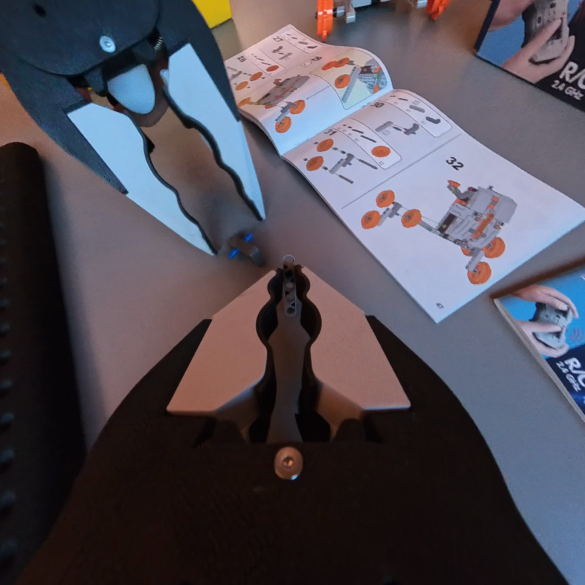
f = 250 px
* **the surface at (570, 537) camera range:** 105 mm
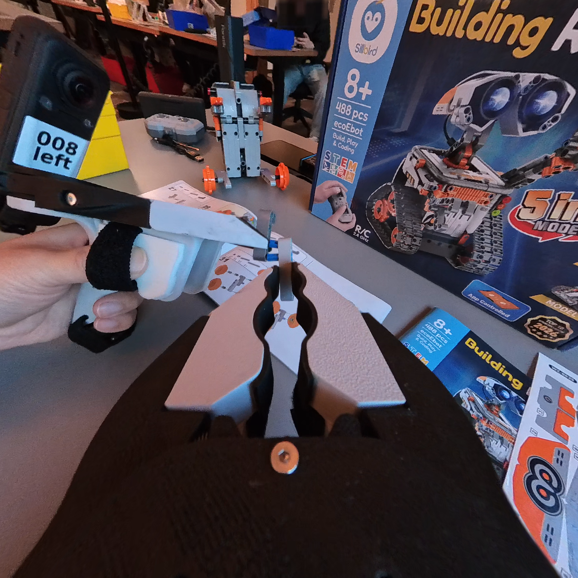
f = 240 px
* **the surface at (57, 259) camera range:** 130 mm
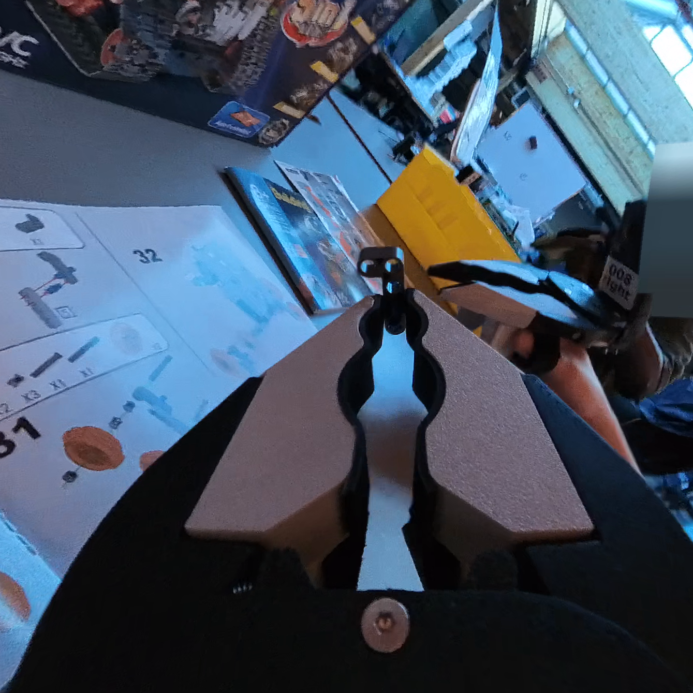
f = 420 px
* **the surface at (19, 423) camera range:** 129 mm
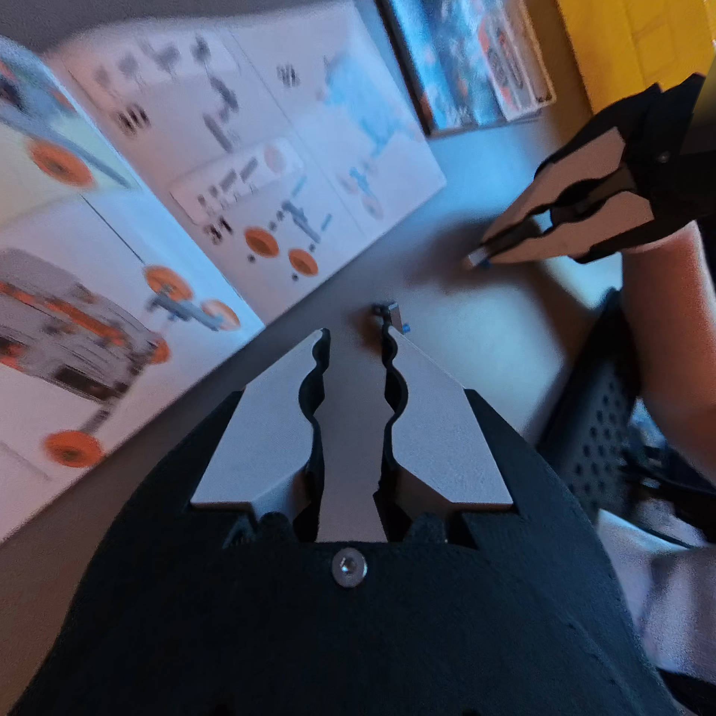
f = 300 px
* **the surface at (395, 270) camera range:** 197 mm
